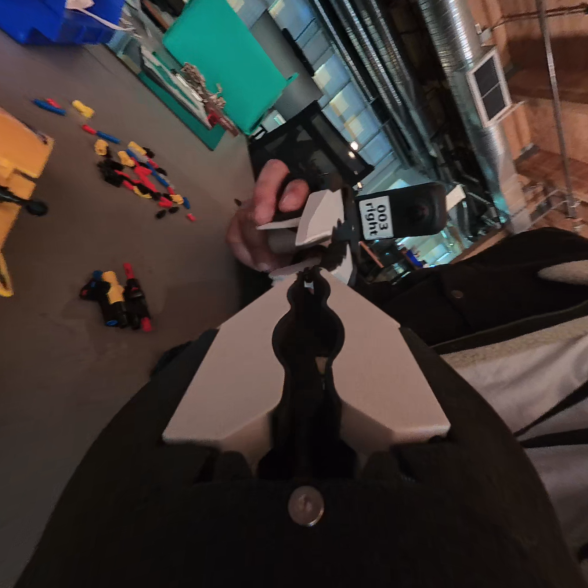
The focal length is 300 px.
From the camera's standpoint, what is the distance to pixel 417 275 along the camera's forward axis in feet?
1.334

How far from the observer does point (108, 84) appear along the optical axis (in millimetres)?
442

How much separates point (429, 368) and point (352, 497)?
0.140 ft

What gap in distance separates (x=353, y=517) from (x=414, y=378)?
39mm

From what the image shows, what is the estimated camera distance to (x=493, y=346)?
0.929 feet

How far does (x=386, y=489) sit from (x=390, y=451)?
1.2 centimetres

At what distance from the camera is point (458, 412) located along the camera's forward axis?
0.218ft

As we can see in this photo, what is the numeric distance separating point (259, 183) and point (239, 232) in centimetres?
5.9

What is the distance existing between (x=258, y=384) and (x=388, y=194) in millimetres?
246

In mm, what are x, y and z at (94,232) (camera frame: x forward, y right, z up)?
(226, -143, 44)

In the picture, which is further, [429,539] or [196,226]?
[196,226]

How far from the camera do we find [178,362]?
85 mm

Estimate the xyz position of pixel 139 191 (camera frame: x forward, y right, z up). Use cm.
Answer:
(30.6, -15.1, 10.0)

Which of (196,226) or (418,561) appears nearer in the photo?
(418,561)

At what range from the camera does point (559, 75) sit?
2.988 metres

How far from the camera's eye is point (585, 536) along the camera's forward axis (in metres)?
0.187

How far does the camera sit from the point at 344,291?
0.373 ft

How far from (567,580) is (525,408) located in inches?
11.05

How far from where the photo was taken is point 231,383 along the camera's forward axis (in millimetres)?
77

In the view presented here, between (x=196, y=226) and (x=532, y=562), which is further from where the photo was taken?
(x=196, y=226)

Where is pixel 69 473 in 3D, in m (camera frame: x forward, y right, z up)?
(0.124, -0.090, -0.073)
